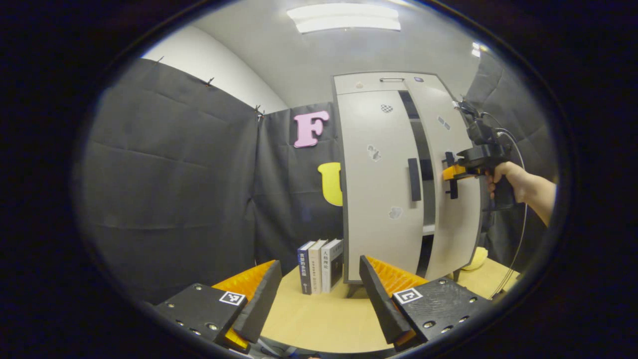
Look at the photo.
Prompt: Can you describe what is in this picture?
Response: A fisheye view shows a tall pale cabinet on a wooden surface with books beside it, dark cloth behind, and a person's hand on the right holding a gripper device.

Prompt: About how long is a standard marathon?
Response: A standard marathon is about 42.2 kilometres long.

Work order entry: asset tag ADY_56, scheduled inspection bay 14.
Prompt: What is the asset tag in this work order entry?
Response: The asset tag is ADY_56.

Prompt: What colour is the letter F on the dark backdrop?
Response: The letter F is pink.

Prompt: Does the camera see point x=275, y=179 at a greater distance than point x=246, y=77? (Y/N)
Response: N

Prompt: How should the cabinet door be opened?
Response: Grip its handle and pull gently.

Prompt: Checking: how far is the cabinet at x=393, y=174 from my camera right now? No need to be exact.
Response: Roughly 0.5 m

